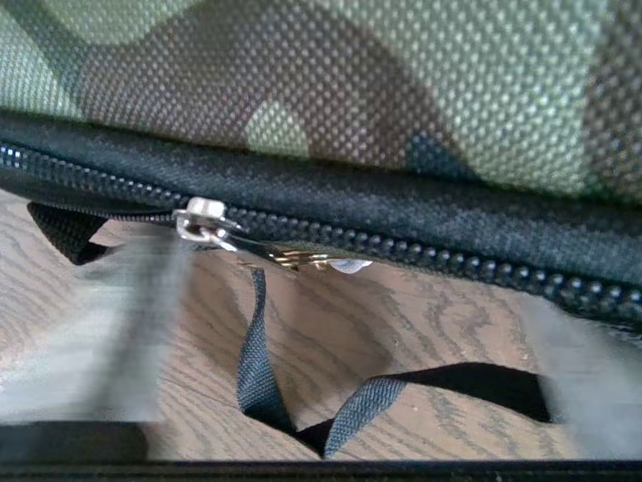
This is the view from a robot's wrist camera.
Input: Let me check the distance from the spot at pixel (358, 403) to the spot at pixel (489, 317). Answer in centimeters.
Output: Roughly 8cm.
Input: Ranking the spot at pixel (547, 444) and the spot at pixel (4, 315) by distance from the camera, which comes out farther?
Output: The spot at pixel (4, 315).
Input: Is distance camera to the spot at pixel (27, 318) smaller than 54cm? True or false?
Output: True.
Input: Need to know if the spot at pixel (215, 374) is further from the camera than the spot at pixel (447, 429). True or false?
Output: True.
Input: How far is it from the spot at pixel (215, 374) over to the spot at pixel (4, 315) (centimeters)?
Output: Roughly 24cm.
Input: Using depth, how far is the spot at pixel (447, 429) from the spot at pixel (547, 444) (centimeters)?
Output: Roughly 4cm.
